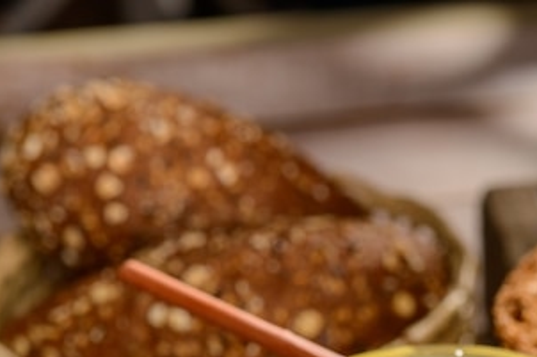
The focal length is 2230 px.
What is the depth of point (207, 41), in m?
1.01
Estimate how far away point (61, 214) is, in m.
0.73
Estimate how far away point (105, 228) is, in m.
0.73
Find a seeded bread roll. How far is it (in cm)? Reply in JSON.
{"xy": [251, 277], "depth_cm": 68.2}
